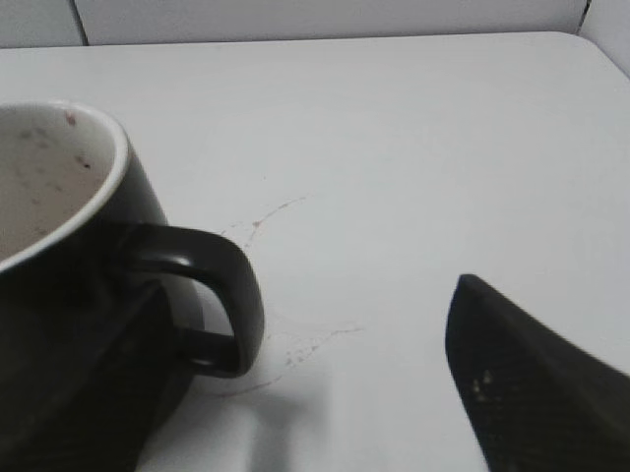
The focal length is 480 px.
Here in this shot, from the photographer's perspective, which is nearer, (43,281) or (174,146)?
(43,281)

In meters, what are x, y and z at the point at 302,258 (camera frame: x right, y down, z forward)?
(-0.006, 0.018, 0.216)

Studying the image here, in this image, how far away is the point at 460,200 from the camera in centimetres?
24.0

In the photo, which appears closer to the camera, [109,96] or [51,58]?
[109,96]

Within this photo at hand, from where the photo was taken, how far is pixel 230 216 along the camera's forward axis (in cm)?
23.7

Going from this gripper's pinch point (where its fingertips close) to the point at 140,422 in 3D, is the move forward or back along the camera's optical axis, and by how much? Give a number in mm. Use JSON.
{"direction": "back", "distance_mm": 19}

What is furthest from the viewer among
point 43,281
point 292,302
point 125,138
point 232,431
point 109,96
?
point 109,96

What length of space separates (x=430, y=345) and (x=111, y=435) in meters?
0.123

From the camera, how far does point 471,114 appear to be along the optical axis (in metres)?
0.297

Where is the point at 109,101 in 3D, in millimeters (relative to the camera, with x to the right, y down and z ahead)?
(-137, -77, 322)

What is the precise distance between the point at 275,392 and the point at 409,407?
0.153 feet

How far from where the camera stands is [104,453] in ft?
0.281

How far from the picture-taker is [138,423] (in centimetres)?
10.1

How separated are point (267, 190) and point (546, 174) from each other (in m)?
0.146

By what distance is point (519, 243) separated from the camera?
21.8cm

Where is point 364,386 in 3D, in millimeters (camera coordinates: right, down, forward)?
(17, 60, 171)

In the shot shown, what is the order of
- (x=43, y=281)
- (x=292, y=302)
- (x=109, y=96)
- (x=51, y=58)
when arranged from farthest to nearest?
1. (x=51, y=58)
2. (x=109, y=96)
3. (x=292, y=302)
4. (x=43, y=281)

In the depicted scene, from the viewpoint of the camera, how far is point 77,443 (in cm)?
7.5

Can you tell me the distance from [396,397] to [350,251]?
0.070 meters

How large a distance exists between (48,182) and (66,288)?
7.3cm

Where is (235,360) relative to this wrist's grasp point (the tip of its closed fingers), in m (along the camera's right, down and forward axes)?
(-0.023, 0.017, 0.022)

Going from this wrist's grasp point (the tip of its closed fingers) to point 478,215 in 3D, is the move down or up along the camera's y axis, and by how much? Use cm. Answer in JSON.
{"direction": "up", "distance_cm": 2.6}

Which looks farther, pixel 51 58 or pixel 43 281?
pixel 51 58

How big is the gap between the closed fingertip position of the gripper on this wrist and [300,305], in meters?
0.077

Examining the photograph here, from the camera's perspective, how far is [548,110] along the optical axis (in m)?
0.297

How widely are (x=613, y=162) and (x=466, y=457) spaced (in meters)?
0.185

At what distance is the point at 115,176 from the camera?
12.1cm
